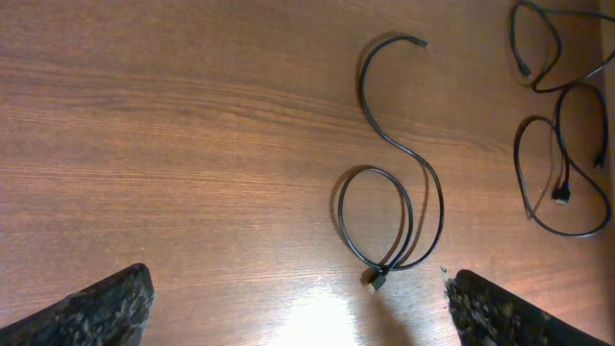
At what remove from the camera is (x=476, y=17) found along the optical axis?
1.736 feet

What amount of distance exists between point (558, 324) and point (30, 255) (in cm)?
33.9

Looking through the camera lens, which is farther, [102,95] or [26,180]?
[102,95]

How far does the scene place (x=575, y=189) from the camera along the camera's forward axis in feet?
2.060

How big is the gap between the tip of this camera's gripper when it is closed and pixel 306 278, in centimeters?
27.6

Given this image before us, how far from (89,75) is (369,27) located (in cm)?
33.5

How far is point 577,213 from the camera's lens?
623 millimetres

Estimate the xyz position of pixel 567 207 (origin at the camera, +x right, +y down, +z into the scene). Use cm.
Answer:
(51.2, 6.6, 61.0)

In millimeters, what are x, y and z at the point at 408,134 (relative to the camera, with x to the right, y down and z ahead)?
(142, -56, 441)

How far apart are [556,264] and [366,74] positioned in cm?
52.0

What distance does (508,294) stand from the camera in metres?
0.076

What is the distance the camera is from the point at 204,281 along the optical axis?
31.0 cm

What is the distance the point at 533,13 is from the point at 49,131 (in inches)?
31.48

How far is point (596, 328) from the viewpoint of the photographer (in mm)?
623

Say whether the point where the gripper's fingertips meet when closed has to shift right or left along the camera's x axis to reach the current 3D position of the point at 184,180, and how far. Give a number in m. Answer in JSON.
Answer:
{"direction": "left", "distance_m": 0.122}

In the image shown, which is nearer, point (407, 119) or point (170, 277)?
point (170, 277)

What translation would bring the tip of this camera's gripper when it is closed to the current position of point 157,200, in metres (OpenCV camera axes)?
(-0.143, -0.008, 0.201)

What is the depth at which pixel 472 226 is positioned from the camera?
1.591 ft

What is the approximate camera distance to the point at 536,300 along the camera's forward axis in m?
0.545

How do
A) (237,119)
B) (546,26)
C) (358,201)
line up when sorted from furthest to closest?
(546,26) > (358,201) > (237,119)

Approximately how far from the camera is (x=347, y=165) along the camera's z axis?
39.2cm

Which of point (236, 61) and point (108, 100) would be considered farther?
point (236, 61)

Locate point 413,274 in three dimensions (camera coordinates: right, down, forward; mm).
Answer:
(144, 138, 427)

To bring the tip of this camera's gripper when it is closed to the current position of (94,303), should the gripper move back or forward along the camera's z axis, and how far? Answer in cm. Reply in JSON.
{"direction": "back", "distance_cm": 2.7}

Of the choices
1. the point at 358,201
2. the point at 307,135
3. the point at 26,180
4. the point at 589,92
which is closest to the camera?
the point at 26,180

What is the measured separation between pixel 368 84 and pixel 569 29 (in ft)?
1.882

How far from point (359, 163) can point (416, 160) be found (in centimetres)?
9.8
